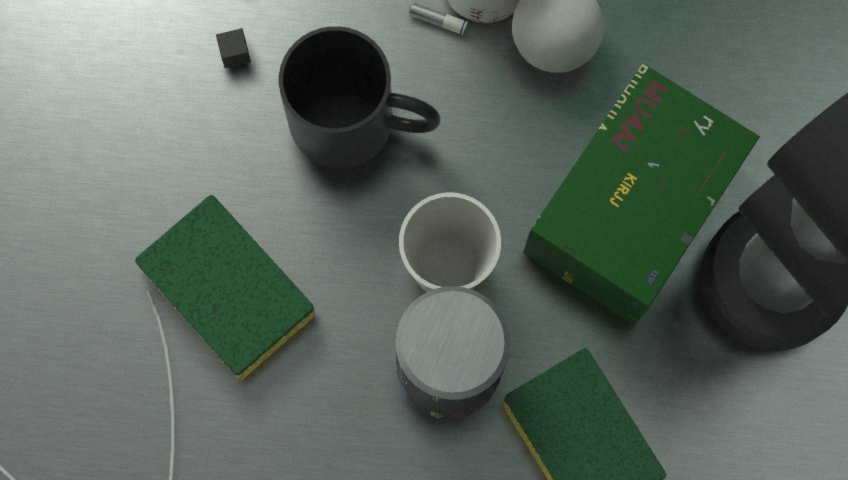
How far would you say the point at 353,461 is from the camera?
107.7 cm

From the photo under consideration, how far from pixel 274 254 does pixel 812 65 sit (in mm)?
424

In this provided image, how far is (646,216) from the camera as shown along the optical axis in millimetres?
1048

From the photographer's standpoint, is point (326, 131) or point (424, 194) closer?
point (326, 131)

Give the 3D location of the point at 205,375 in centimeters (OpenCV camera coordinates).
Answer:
(-15.5, 9.6, 109.0)

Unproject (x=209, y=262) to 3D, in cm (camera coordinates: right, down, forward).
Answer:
(-15.1, 1.6, 108.2)

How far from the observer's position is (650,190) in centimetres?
105.3

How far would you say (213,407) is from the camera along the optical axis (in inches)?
42.71

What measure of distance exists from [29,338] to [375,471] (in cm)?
26.5

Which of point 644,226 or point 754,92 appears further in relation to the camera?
point 754,92

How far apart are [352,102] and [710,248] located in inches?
11.07

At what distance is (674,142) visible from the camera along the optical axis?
1.061 m

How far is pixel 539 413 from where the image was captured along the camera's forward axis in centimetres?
105.1

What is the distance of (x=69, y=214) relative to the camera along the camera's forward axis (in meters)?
1.117

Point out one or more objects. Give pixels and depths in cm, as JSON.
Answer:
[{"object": "battery", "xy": [438, 18], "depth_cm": 114.4}, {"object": "can", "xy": [451, 351], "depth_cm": 98.4}]

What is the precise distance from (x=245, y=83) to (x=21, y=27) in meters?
0.174

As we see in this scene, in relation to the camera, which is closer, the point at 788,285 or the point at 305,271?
the point at 788,285

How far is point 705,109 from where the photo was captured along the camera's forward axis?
1.067m
